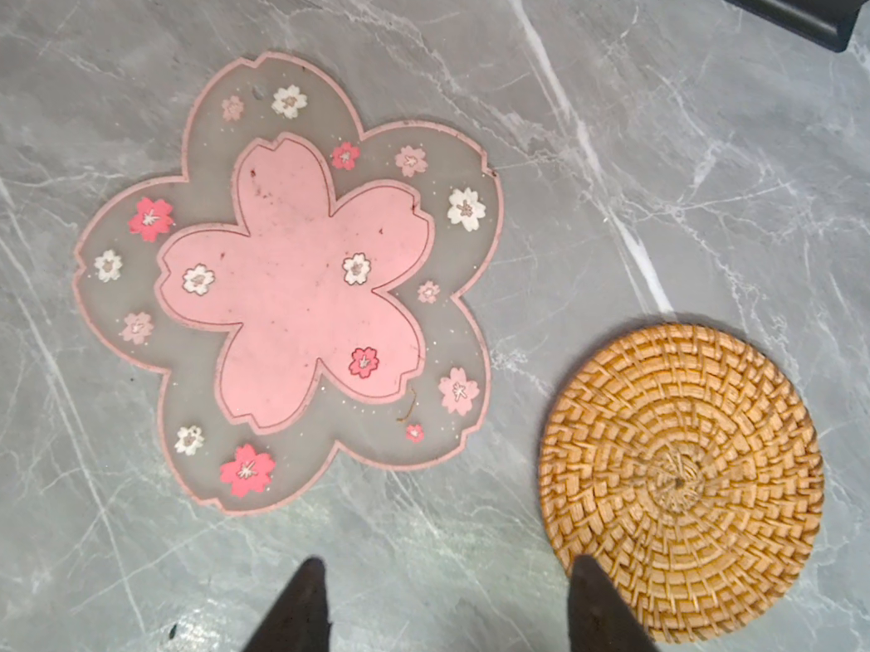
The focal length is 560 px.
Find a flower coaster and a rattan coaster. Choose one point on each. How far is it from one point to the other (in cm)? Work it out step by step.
Flower coaster: at (278, 275), depth ≈ 20.4 cm
Rattan coaster: at (681, 465), depth ≈ 20.7 cm
Offset across the image ≈ 16.3 cm
Depth offset = 20.7 - 20.4 = 0.3 cm
Total distance = √(offset across the image² + depth offset²) = √(16.3² + 0.3²) = 16.3 cm
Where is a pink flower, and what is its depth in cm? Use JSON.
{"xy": [245, 473], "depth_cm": 19.9}
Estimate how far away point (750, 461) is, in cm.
20.8
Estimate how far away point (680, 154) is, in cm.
21.6
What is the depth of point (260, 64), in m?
0.21
